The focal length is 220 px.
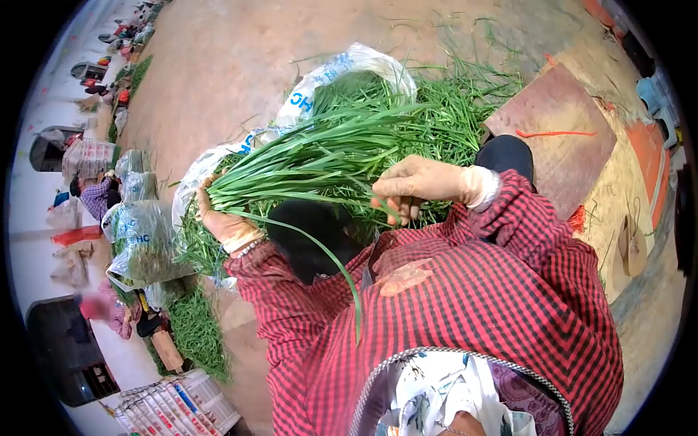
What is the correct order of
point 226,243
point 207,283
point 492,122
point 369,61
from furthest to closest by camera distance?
point 207,283, point 369,61, point 492,122, point 226,243

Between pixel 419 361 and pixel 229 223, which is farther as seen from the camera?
pixel 229 223

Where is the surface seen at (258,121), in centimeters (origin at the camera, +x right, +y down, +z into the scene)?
(-49.5, -53.0, 102.6)

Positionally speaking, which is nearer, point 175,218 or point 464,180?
point 464,180

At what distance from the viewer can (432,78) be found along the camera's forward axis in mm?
724

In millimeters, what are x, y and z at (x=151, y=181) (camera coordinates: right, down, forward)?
(-1940, -383, 1484)

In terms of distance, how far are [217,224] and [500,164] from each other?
0.476 metres

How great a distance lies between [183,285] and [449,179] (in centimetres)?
193.9

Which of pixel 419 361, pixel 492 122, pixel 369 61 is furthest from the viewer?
pixel 369 61

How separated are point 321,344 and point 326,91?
813mm

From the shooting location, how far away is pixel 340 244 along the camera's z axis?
91.5cm

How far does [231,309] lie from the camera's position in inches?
45.24

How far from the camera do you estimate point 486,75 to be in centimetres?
65.5

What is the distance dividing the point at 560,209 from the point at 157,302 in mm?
2262

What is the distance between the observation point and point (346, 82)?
71.7cm

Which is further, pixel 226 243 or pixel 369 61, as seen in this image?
pixel 369 61

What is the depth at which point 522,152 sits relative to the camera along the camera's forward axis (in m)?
0.293

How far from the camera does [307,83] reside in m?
0.640

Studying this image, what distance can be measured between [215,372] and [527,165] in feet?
7.364

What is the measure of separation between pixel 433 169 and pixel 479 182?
6.1cm

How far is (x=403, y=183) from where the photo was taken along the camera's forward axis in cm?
26.1

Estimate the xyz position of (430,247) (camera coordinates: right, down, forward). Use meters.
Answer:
(0.143, 0.048, 0.385)

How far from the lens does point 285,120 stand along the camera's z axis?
0.681m
